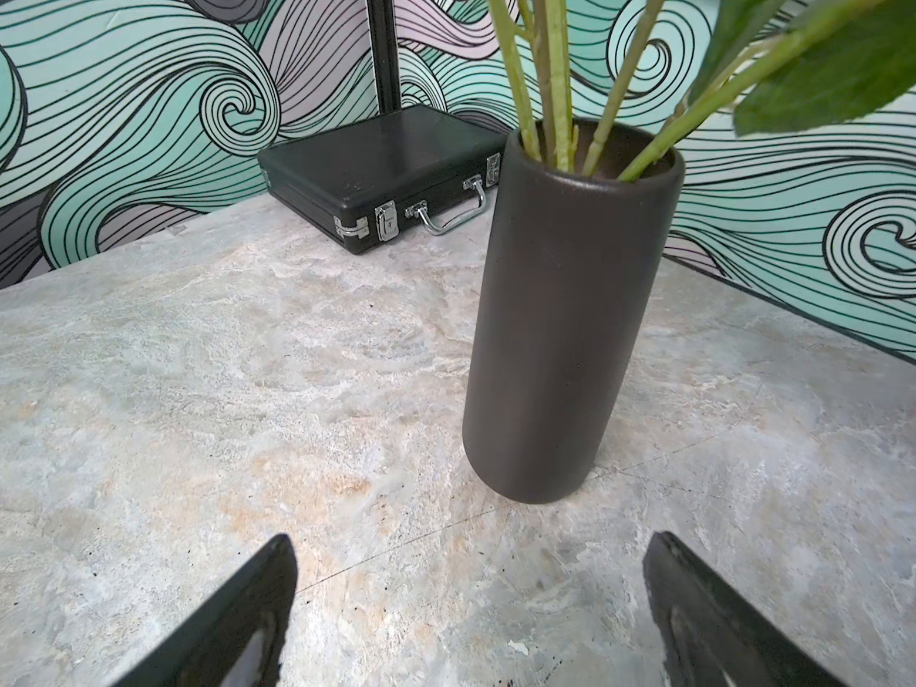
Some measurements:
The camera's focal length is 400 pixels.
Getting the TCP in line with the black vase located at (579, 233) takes 4.4 centimeters to the right and 5.1 centimeters up.
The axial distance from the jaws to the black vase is 9.0 centimeters.
